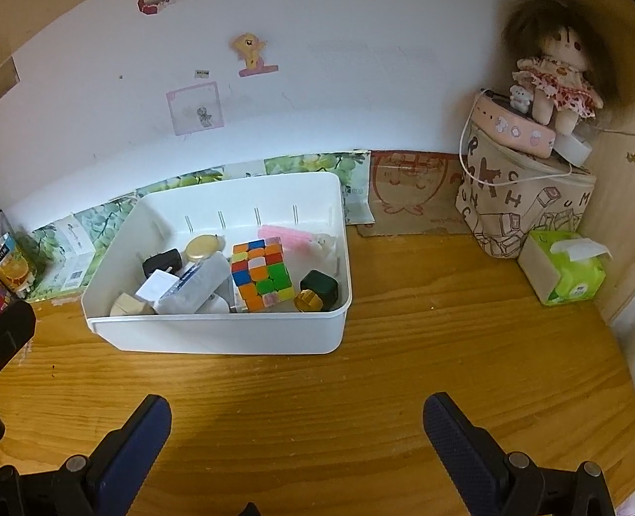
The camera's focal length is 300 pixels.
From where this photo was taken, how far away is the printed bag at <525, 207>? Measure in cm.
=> 34
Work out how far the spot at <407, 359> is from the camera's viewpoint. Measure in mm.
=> 304
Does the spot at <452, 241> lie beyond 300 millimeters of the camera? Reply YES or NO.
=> YES
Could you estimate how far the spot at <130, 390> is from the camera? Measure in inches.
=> 11
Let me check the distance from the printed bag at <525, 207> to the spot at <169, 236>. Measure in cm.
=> 55
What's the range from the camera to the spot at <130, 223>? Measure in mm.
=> 391
